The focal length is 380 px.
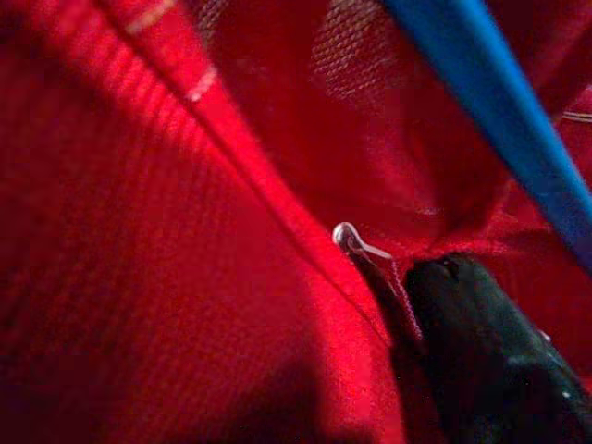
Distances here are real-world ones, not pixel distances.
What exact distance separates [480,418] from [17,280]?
3.08 inches

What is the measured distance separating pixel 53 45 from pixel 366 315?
73mm

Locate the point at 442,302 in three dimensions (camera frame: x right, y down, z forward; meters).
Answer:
(0.028, 0.016, 0.076)

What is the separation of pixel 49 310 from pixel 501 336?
76mm

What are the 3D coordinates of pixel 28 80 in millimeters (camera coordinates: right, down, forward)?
(-45, -24, 62)

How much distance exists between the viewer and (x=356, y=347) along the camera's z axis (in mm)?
67

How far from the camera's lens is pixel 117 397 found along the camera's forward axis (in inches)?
2.54

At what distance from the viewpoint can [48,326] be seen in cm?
6.2

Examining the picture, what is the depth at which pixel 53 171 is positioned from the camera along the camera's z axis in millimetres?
63

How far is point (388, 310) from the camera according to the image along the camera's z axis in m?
0.076

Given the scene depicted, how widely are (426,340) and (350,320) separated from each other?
0.052 feet

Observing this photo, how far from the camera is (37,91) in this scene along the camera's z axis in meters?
0.063

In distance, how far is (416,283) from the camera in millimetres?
80

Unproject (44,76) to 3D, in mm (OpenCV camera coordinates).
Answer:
(-43, -25, 63)

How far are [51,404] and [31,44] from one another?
60 millimetres

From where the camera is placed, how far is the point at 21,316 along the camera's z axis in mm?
61

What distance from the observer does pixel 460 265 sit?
7.7 centimetres
